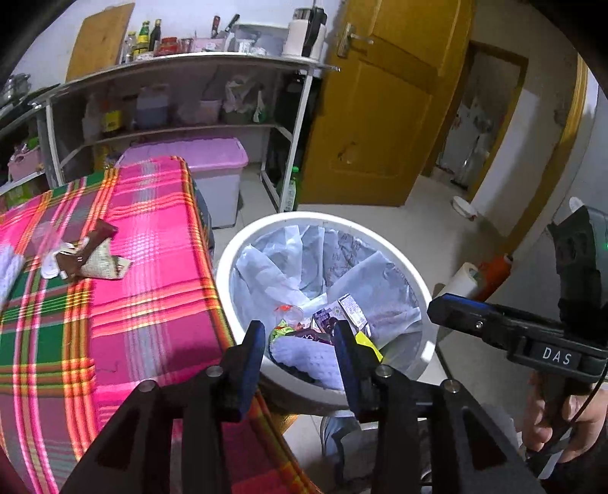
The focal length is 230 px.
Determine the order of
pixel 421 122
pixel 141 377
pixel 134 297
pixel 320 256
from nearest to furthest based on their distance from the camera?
pixel 141 377, pixel 134 297, pixel 320 256, pixel 421 122

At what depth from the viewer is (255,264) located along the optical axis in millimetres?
269

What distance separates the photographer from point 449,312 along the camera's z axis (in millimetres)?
127

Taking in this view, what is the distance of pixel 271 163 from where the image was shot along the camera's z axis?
1.19 metres

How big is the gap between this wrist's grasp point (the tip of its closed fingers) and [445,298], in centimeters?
9.6

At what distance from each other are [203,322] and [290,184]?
0.96 m

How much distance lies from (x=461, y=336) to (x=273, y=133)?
1.26 m

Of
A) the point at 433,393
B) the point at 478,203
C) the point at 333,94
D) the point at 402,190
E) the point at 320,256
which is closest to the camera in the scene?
the point at 433,393

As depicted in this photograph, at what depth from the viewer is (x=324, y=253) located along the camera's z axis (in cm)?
34.4

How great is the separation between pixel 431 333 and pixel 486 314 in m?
0.12

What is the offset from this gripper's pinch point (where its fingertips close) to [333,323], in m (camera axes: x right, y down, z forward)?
(0.043, 0.044, 0.181)

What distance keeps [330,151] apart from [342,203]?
356 millimetres

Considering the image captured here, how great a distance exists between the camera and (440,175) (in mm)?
2414

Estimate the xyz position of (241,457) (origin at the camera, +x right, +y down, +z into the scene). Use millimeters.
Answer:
(-32, 104, 92)

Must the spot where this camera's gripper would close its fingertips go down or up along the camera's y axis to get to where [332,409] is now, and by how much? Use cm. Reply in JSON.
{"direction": "down", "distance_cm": 7.5}

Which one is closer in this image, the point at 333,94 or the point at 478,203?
the point at 333,94

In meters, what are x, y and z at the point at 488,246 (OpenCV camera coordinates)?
(1.634, -0.166, 1.550)

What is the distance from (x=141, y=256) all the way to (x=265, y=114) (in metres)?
1.07

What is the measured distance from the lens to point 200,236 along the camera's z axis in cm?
21.0

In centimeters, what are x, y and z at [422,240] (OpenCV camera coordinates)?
(73.8, -15.3, 128.2)

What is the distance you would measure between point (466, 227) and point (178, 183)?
6.994ft

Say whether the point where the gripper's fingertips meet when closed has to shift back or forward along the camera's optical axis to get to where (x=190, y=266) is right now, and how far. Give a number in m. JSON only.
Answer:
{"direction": "forward", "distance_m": 0.044}

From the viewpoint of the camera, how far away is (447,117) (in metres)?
1.83

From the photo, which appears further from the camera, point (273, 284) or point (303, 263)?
point (303, 263)

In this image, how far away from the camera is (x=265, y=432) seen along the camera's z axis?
106 millimetres

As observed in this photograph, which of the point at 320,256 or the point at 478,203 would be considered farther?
the point at 478,203

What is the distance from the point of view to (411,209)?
1557 mm
